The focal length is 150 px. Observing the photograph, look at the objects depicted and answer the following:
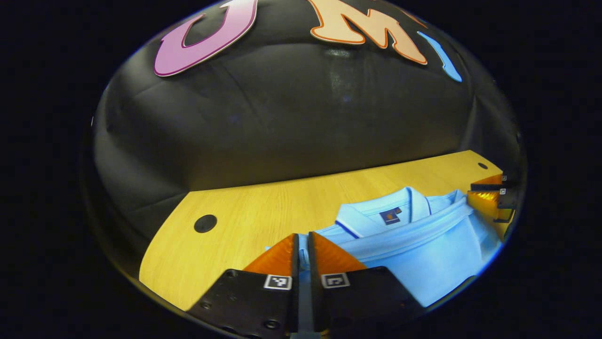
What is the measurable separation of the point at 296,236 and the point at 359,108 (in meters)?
0.25

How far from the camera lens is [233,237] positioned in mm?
185

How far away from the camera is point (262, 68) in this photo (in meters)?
0.18

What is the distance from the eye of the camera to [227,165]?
26.8 cm

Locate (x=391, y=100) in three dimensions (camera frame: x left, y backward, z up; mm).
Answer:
(-178, -224, 164)

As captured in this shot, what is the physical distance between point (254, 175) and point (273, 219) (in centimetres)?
11.7

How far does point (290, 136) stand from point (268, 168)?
82 millimetres

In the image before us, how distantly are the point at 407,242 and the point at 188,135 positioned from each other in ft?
1.30

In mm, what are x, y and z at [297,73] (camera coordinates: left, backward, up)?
(6, -194, 186)

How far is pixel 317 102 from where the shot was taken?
22.4 cm

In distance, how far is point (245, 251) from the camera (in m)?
0.16

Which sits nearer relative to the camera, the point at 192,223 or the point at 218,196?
the point at 192,223

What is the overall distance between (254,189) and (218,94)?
21.6 centimetres

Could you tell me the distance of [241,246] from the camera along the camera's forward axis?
0.559 feet

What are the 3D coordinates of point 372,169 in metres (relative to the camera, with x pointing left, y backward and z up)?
(-0.159, -0.305, 0.011)

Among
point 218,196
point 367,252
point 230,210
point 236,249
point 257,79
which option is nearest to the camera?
point 367,252

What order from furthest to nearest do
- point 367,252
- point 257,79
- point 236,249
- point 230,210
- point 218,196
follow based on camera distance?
point 218,196, point 230,210, point 257,79, point 236,249, point 367,252

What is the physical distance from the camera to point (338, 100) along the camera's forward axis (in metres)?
0.23

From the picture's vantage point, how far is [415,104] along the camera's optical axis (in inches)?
8.88

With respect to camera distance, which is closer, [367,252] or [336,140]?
[367,252]

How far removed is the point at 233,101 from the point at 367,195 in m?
0.29

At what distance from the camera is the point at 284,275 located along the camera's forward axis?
0.07 meters
